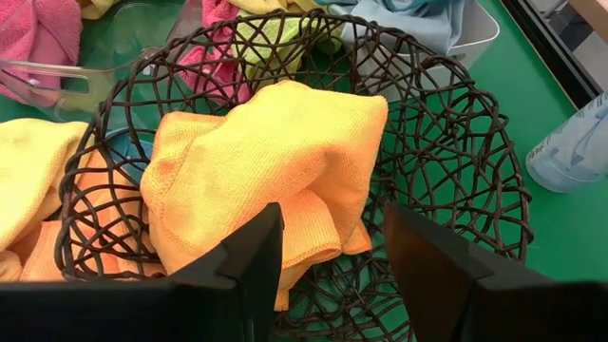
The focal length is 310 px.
Input: Which is nearer to the camera, would you say: the spot at pixel (x=30, y=38) or the spot at pixel (x=228, y=202)?
Options: the spot at pixel (x=228, y=202) | the spot at pixel (x=30, y=38)
Output: the spot at pixel (x=228, y=202)
Input: Is the spot at pixel (x=434, y=123) less than 10 centimetres away from where the picture was taken?
Options: No | Yes
Output: No
Input: I'd like the distance from the camera to the spot at pixel (x=47, y=96).
Options: 34.9 centimetres | 6.0 centimetres | 19.4 centimetres | 10.8 centimetres
Output: 34.9 centimetres
Input: The spot at pixel (x=419, y=169) to the spot at pixel (x=314, y=227), how far?
Options: 17.8 centimetres | 26.8 centimetres
Output: 17.8 centimetres
Input: The spot at pixel (x=419, y=169) is how far from the camera?
Options: 32.7 centimetres | 57.0 centimetres
Output: 32.7 centimetres
